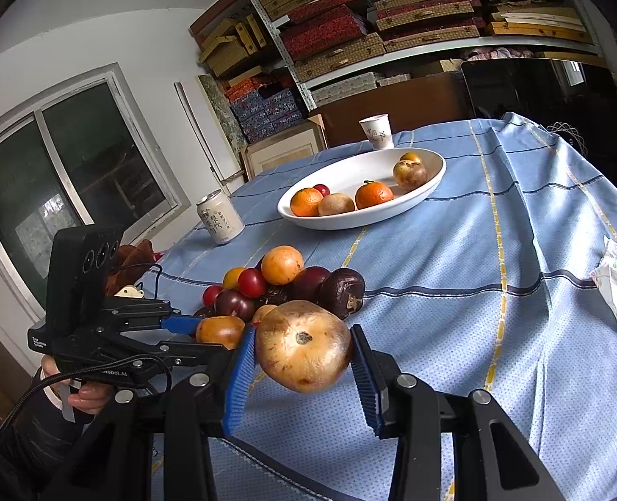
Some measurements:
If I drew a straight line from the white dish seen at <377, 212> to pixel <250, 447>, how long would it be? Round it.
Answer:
24cm
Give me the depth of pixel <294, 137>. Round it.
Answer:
150cm
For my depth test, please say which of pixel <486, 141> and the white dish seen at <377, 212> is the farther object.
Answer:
pixel <486, 141>
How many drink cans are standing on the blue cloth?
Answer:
One can
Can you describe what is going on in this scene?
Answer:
A gripper is holding a round, brownish onion-like item above a surface covered with a blue cloth. Behind it are a pile of assorted produce, a white dish with more produce, a can and a paper cup. Shelves of boxes and a window are in the background, and a hand is holding another black device at the left.
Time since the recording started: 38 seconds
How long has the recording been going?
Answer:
38 seconds
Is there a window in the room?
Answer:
Yes, there is a window on the left side.
